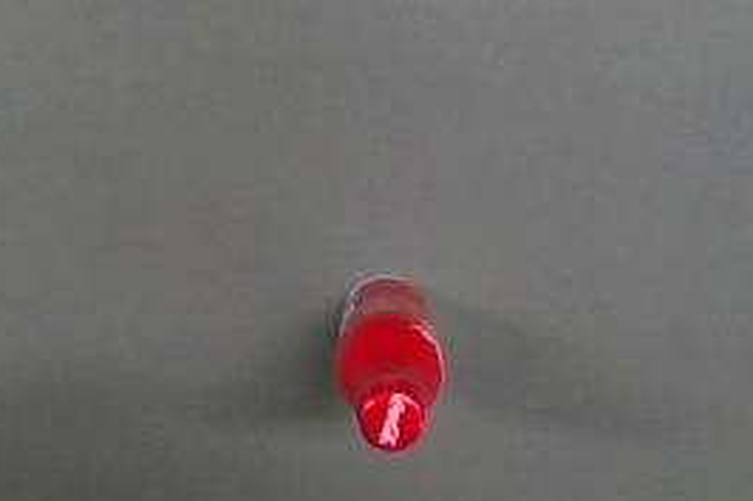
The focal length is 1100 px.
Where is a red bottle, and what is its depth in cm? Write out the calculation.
Pixel: (389, 360)
Edges: (335, 365), (445, 365)
Size in the image = 445 − 335 = 110 px
Physical size ≈ 5.1 cm
Depth = focal length × physical size / size in the image = 1100 × 5.1 / 110 = 51.0 cm
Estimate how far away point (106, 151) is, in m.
0.626
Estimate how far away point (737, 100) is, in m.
0.624
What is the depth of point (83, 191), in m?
0.628
